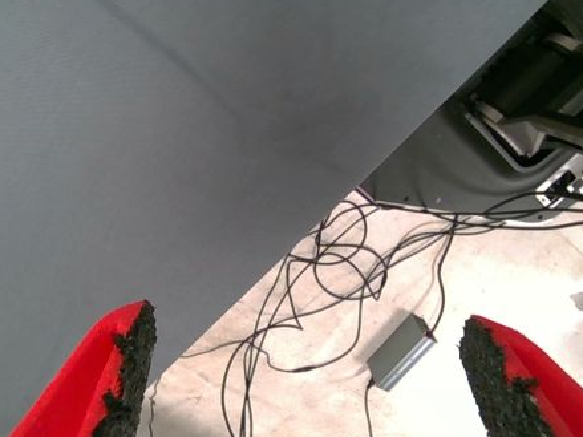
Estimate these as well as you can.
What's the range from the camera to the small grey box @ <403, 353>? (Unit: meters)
approx. 1.428 m
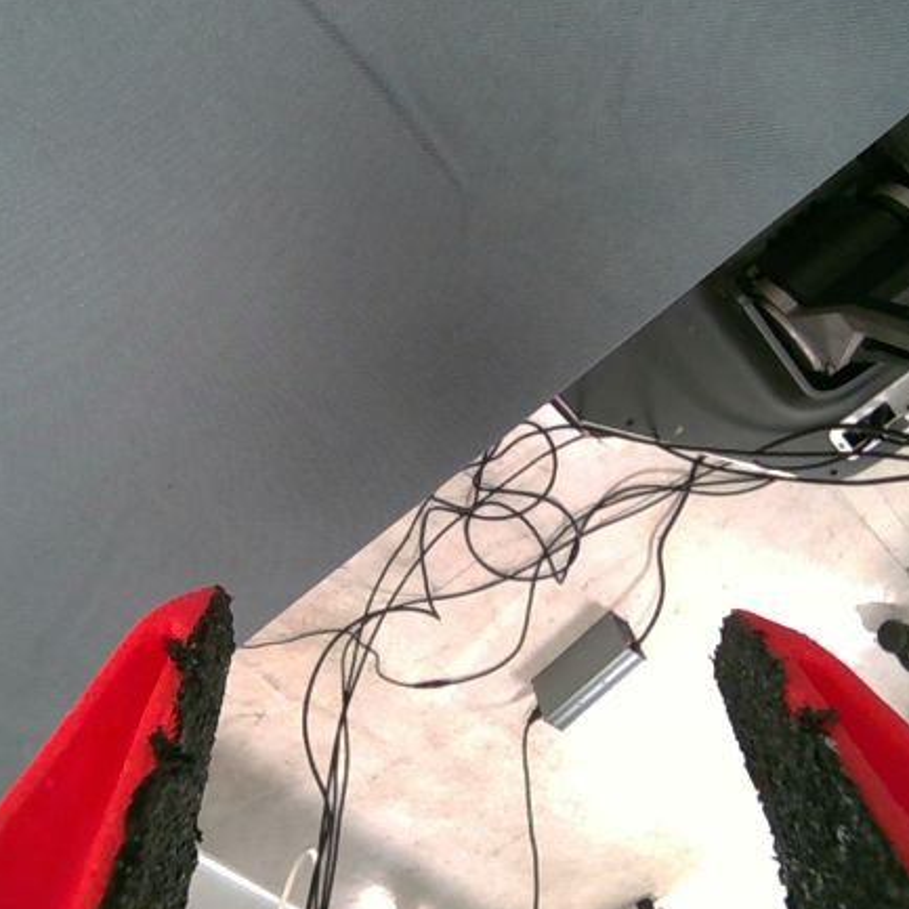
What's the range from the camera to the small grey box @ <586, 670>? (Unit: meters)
approx. 1.438 m
